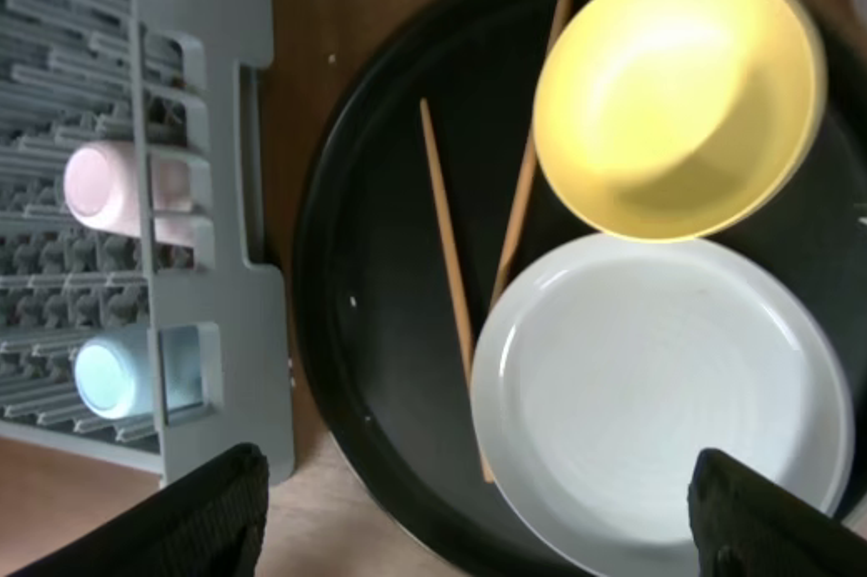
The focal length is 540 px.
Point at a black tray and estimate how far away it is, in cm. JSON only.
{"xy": [852, 262], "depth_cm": 24.5}
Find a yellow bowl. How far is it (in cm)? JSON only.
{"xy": [682, 90], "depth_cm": 27.1}
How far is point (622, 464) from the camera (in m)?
0.297
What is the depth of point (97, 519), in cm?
55.7
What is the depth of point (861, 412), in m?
0.245
